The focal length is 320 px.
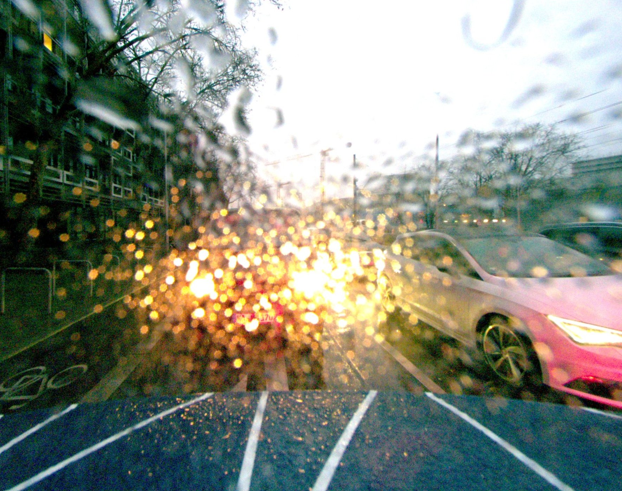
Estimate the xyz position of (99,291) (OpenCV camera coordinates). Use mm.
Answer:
(-5794, 1251, 8008)

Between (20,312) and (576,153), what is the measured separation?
7966 cm

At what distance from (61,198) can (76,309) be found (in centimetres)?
1739

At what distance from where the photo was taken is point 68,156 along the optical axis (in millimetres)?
22821

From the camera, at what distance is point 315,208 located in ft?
180

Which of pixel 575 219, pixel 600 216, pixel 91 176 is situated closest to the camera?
pixel 91 176

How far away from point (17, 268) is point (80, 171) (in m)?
14.7

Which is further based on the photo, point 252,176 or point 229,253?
point 252,176

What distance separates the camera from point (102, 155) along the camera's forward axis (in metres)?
23.9

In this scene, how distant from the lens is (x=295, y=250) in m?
5.66

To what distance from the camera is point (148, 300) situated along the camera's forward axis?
7213 millimetres

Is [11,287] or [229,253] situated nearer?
[229,253]

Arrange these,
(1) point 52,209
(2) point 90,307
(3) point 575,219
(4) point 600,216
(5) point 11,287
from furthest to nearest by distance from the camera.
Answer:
(3) point 575,219, (4) point 600,216, (1) point 52,209, (5) point 11,287, (2) point 90,307

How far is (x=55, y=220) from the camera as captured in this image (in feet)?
67.7

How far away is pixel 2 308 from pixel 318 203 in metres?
49.9

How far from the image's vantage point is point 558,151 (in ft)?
203

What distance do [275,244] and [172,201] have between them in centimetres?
5071

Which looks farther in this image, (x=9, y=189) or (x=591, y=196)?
(x=591, y=196)

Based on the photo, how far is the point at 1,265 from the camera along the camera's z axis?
381 inches

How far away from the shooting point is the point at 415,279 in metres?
4.85

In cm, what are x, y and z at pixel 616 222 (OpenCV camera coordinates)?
(3506, -283, 4293)

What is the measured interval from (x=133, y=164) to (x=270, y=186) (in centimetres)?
3334

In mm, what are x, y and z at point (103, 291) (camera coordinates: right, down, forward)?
(-5747, 1270, 8126)
